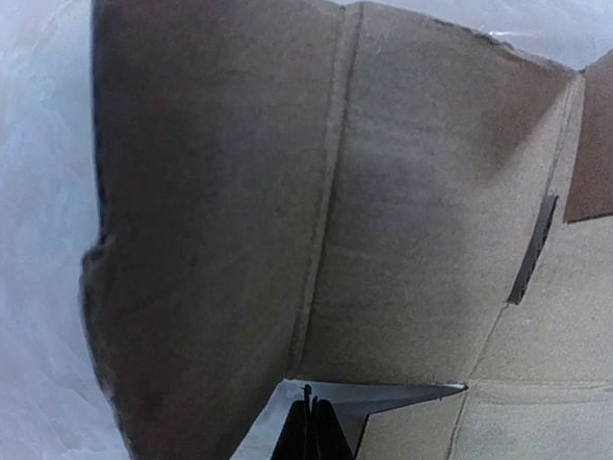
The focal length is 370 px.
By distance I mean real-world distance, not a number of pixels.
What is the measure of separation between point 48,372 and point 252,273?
0.303 ft

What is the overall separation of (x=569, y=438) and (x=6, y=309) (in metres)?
0.22

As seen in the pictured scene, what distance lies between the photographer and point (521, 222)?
0.324 feet

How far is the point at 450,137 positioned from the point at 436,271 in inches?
1.50

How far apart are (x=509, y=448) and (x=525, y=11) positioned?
15.1cm

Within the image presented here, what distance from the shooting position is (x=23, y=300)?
105 mm

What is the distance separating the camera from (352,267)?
0.329ft

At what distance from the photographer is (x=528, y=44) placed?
0.10 meters

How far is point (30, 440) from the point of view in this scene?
10.7 cm

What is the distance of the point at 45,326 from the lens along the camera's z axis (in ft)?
0.34

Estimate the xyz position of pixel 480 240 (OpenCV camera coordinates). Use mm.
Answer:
(51, 3, 99)

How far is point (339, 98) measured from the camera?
98 mm

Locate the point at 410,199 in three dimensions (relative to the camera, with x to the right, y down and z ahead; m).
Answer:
(0.029, -0.008, 0.099)

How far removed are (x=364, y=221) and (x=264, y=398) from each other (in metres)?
0.06

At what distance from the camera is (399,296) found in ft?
0.33

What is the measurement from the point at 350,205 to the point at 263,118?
3.3cm

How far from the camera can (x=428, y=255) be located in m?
0.10

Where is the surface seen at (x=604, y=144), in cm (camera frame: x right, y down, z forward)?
(10.2, -2.9, 9.4)
